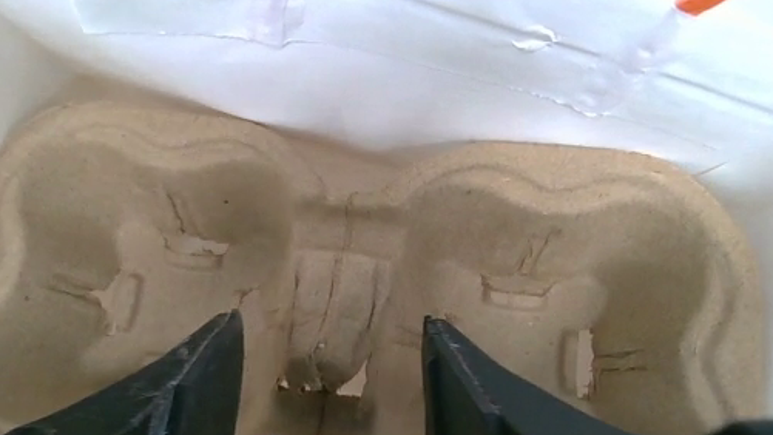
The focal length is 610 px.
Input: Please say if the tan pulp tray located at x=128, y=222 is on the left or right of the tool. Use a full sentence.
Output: The tan pulp tray located at x=128, y=222 is positioned to the gripper's left.
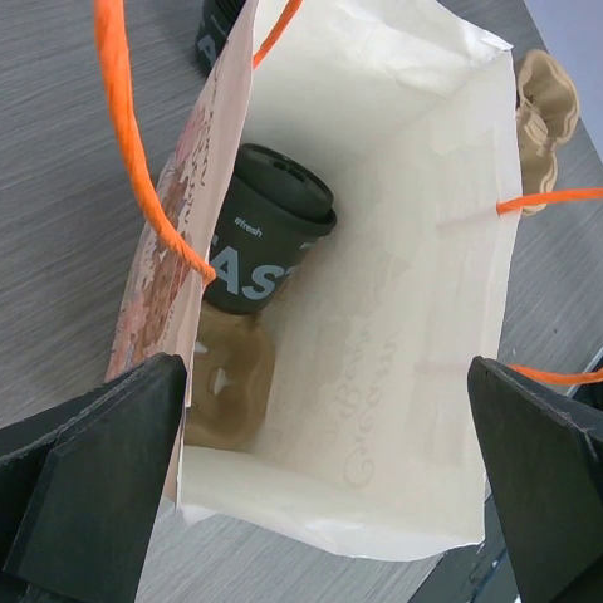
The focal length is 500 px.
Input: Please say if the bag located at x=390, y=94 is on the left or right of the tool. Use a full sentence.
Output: The bag located at x=390, y=94 is positioned to the gripper's right.
